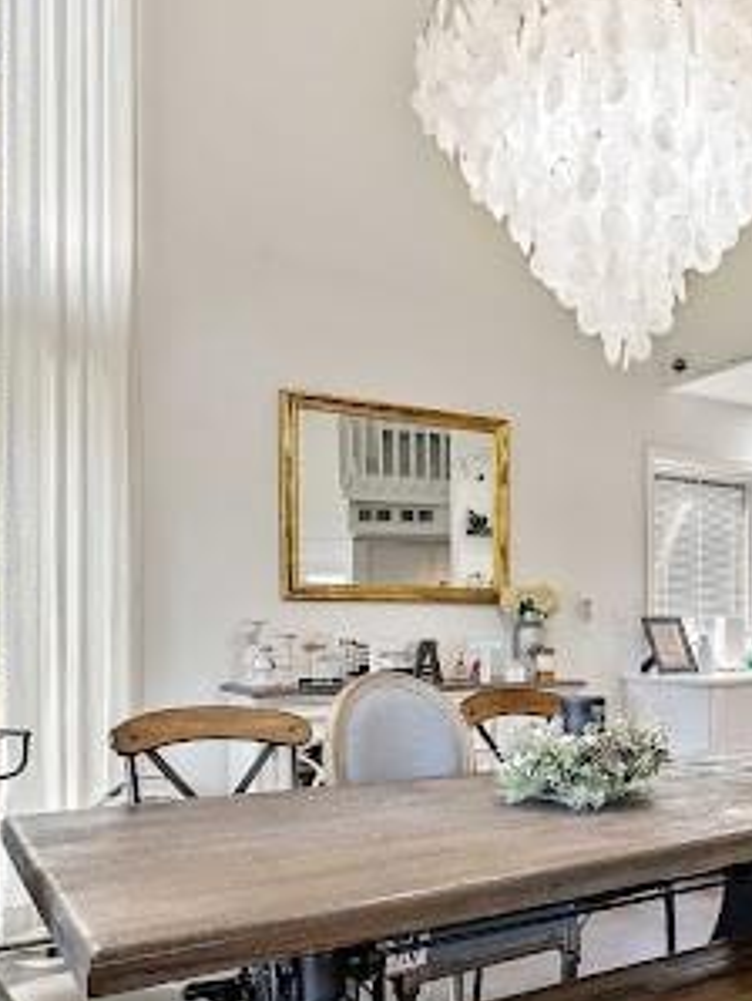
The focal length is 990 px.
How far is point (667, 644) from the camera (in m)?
5.44
